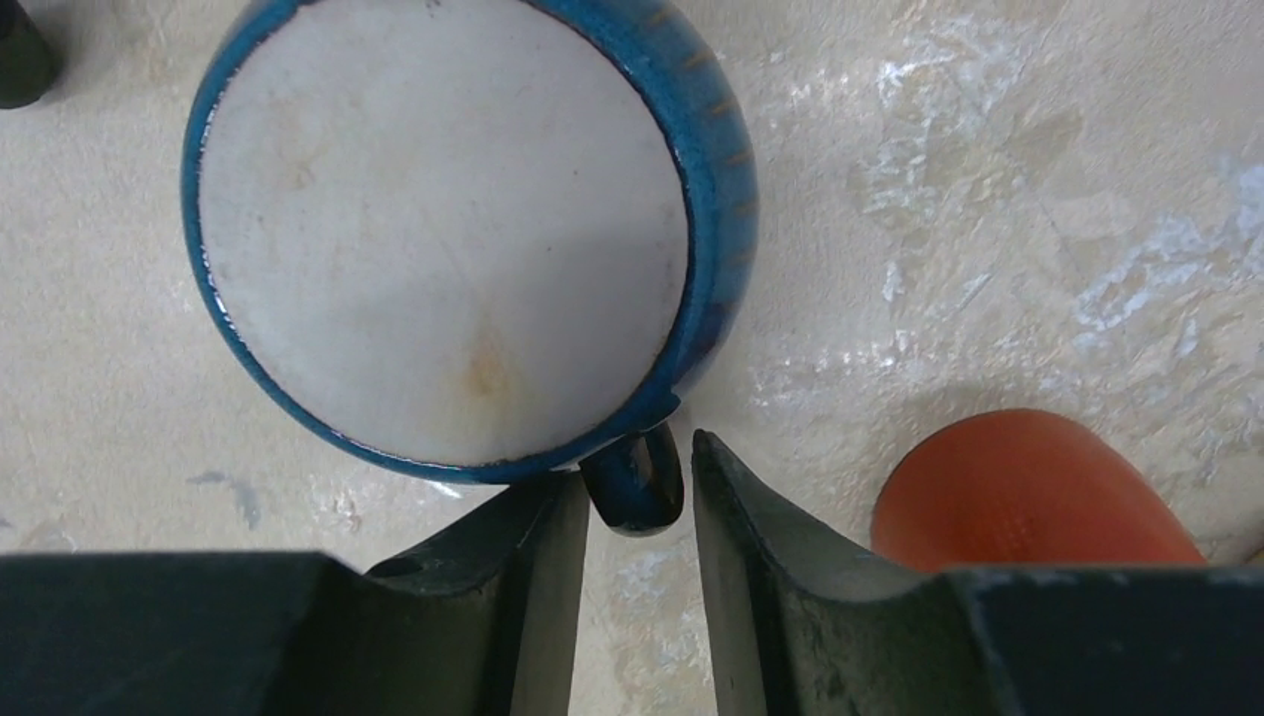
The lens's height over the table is 0.144 m.
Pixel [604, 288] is 0.055 m above the table.
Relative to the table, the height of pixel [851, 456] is 0.000 m.
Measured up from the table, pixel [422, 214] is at 0.055 m.
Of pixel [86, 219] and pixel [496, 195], pixel [86, 219] is lower.
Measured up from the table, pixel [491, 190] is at 0.056 m.
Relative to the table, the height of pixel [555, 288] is 0.055 m.
